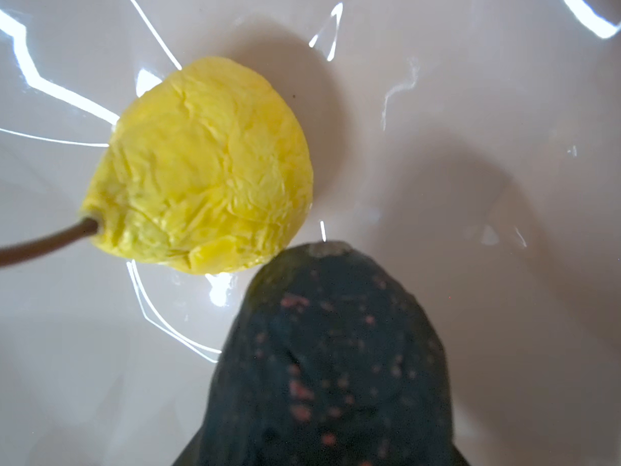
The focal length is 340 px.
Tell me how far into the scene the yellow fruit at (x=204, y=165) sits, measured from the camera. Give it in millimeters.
78mm
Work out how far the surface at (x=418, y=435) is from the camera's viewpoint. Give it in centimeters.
5.9cm
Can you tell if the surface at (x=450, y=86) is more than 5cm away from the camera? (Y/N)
Y
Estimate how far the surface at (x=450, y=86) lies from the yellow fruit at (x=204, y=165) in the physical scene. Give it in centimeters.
6.6cm
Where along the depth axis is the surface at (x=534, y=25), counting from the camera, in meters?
0.085m
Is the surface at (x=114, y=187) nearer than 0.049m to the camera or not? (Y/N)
N
